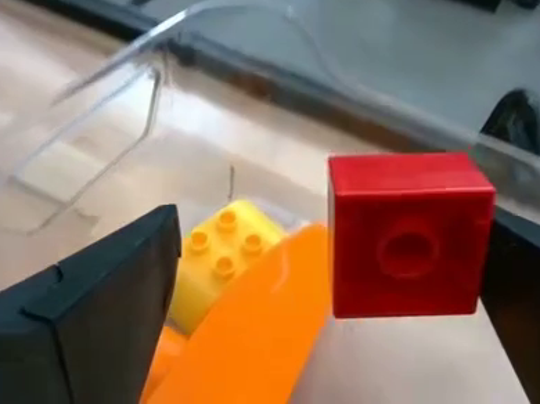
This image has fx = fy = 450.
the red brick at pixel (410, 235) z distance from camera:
3.4 inches
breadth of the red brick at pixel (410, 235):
1.2 inches
